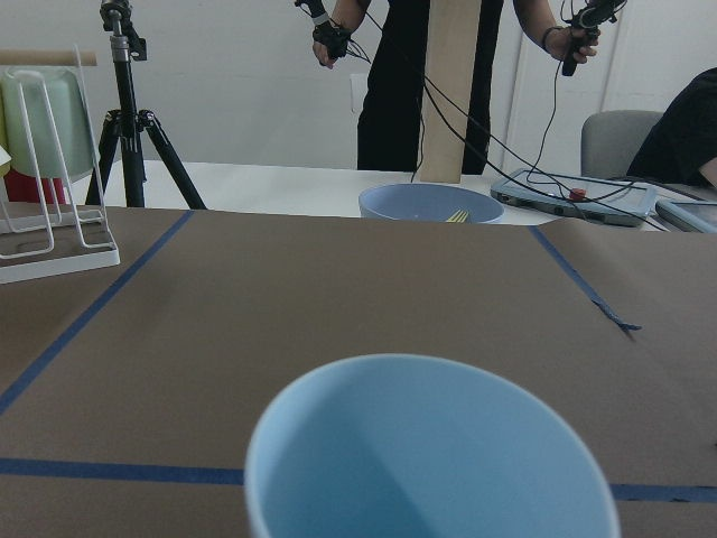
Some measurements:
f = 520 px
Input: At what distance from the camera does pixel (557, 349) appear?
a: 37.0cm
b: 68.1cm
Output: a
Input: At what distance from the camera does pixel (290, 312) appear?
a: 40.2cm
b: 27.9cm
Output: a
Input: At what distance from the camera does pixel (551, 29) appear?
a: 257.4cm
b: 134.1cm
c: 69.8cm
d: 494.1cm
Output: b
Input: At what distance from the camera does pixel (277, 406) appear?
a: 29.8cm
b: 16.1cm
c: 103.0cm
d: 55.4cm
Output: b
